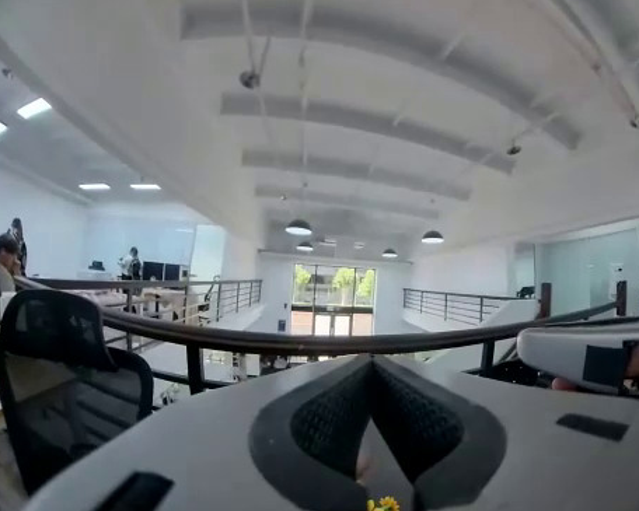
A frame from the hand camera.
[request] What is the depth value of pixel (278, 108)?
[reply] 297.4 centimeters
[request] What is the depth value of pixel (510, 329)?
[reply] 86.0 centimeters
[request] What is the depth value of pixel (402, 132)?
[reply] 311.1 centimeters
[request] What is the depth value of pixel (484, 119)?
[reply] 235.1 centimeters
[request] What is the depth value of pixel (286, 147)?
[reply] 409.7 centimeters
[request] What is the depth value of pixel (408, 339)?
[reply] 83.9 centimeters
